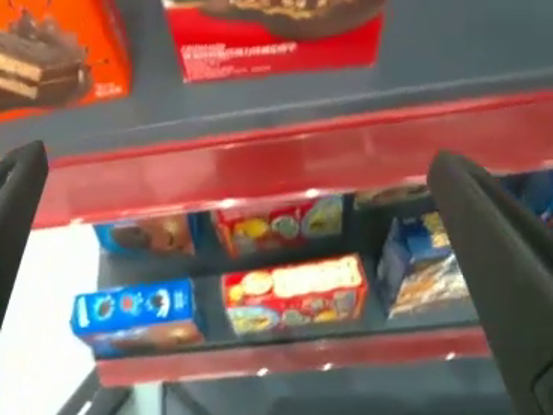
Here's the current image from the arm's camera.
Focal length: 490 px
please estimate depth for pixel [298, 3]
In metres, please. The depth is 0.213 m.
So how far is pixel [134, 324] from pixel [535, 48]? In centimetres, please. Roughly 42.8 cm.
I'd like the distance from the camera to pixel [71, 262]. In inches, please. Estimated at 25.4 in.
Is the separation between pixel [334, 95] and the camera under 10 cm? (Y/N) N.
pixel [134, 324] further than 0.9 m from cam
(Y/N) N.
